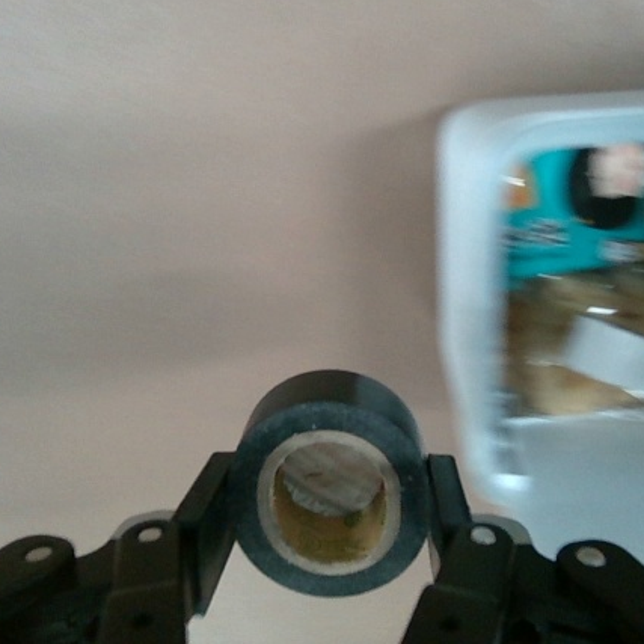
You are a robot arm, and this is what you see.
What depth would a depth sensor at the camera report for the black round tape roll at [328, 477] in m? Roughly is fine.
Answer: 0.16m
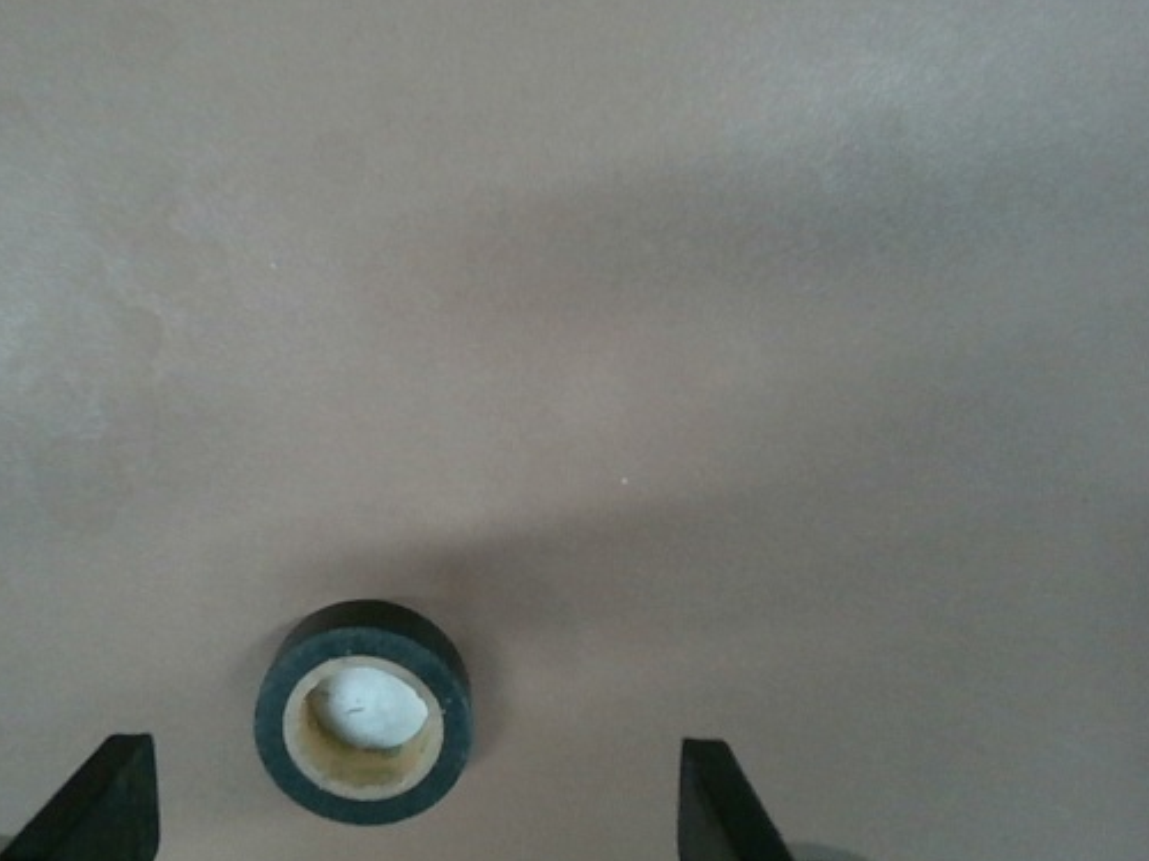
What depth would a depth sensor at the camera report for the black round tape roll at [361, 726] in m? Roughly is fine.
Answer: 0.23m
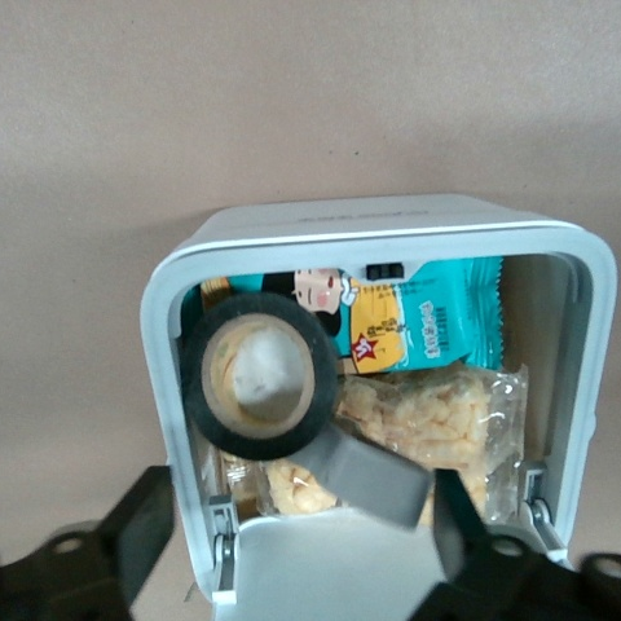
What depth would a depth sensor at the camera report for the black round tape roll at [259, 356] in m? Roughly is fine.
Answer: 0.16m
